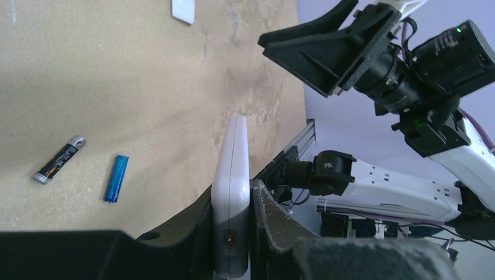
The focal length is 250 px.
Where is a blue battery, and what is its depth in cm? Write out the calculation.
Position in the image: (117, 178)
Opposite edges: (109, 202), (123, 155)
Size in the image = sqrt((123 - 109)**2 + (202 - 155)**2) = 49 px
Real size ~ 4.3 cm
Depth = focal length * real size / size in the image = 250 * 4.3 / 49 = 21.9 cm
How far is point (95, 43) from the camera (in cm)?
21.4
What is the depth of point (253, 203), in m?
0.104
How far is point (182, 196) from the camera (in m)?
0.313
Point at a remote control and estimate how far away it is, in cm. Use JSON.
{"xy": [232, 157], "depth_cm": 12.6}
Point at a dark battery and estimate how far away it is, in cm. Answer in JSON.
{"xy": [59, 159], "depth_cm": 18.5}
